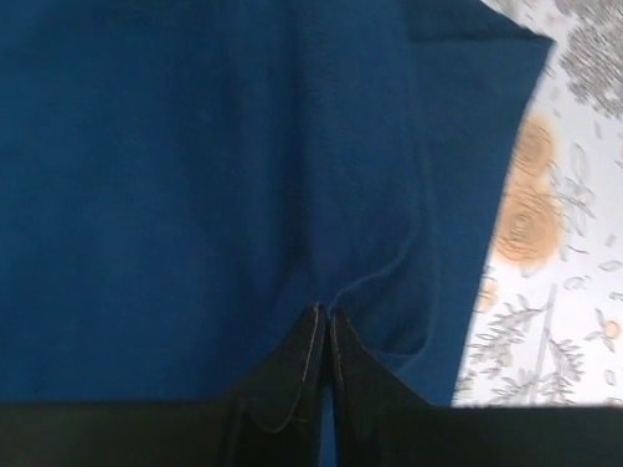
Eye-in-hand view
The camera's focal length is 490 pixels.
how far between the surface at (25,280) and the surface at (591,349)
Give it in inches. About 11.1 inches.
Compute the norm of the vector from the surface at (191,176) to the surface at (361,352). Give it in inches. About 6.1 inches, straight-line.
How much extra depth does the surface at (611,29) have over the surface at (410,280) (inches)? Roughly 4.0 inches farther from the camera.
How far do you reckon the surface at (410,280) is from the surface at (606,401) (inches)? Somewhere around 6.5 inches.
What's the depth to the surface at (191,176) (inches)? The depth is 9.1 inches.
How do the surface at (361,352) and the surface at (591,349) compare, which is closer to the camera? Pretty sure it's the surface at (361,352).
